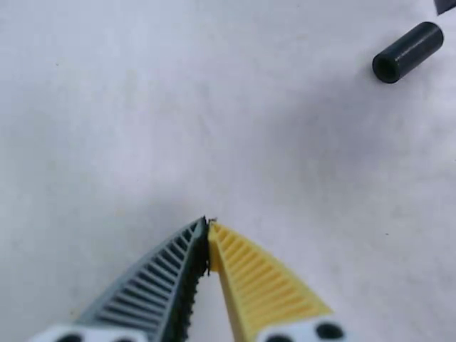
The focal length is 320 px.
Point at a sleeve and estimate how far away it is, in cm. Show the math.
Position in the image: (407, 52)
Edges: (398, 39), (417, 65)
Span in pixels = √((417 − 398)² + (65 − 39)²) = 32 px
True span ≈ 1.7 cm
Distance from the camera = focal length × true span ÷ span in pixels = 320 × 1.7 ÷ 32 = 17.0 cm
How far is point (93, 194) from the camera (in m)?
0.165
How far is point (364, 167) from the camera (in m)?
0.163
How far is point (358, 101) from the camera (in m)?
0.175
